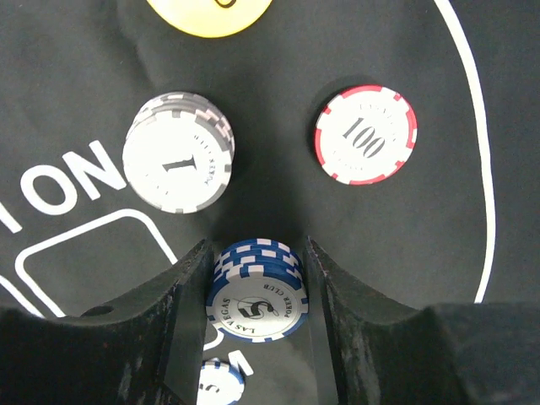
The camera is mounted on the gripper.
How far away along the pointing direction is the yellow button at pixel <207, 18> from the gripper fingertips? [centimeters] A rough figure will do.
Estimated 4 centimeters.
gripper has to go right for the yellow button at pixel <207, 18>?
nope
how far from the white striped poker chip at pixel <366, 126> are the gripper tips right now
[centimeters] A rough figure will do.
Approximately 7 centimeters.
